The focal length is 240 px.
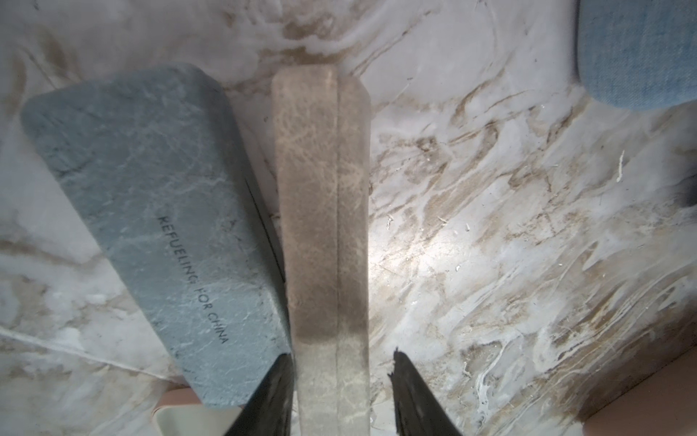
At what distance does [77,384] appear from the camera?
168 millimetres

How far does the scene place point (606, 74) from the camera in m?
0.11

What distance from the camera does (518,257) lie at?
165 millimetres

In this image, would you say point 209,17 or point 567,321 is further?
point 567,321

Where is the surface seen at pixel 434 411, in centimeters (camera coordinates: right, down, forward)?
(2.4, 4.6, 6.5)

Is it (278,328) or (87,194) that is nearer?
(87,194)

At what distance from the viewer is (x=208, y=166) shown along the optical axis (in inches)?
3.71

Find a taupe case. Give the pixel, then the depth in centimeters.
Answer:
(321, 226), 7.3 centimeters

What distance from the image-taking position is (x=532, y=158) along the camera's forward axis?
141 mm

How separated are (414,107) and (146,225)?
132 mm

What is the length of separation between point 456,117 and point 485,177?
0.04 meters

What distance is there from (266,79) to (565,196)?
184 millimetres

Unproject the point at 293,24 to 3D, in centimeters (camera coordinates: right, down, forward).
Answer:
(-2.2, -8.3, 10.8)

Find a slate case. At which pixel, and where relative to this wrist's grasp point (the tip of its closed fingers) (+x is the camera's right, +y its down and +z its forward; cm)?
(150, 211), offset (-7.8, -5.6, 0.3)

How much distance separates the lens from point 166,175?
0.309ft

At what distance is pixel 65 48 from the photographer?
103 mm

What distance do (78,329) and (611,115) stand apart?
13.31 inches

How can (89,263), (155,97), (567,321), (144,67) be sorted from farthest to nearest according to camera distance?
1. (567,321)
2. (89,263)
3. (144,67)
4. (155,97)

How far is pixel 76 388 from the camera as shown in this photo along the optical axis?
169 mm
